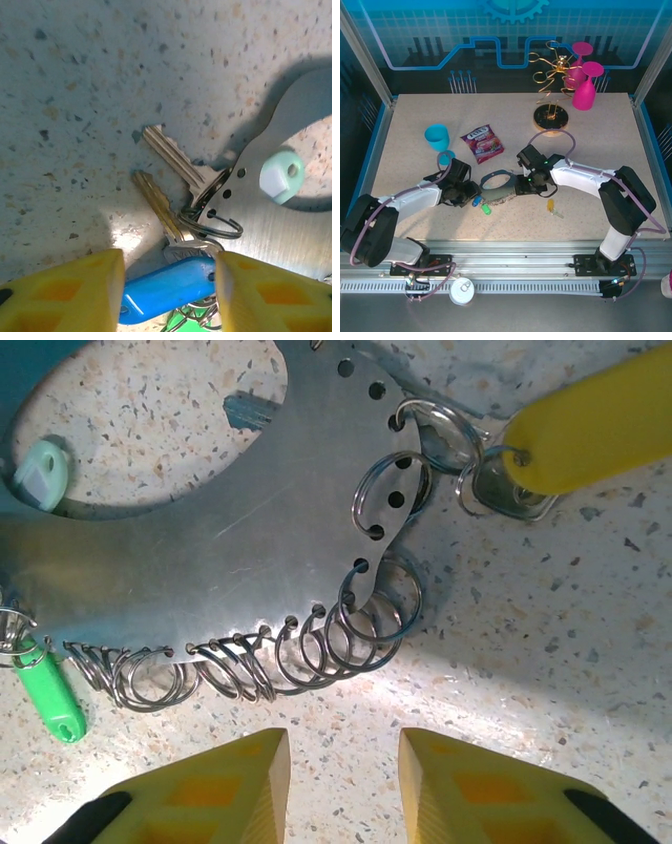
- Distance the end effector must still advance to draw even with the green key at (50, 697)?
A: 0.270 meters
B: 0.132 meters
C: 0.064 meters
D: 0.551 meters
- C: 0.064 meters
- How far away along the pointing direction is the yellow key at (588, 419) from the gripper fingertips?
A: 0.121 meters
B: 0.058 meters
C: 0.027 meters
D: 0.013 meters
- C: 0.027 meters
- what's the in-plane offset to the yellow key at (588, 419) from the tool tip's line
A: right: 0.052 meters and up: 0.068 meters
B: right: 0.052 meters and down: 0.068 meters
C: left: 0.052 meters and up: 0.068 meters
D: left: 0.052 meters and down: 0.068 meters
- A: right: 0.052 meters and up: 0.068 meters
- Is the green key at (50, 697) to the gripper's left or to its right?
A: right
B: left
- B: left
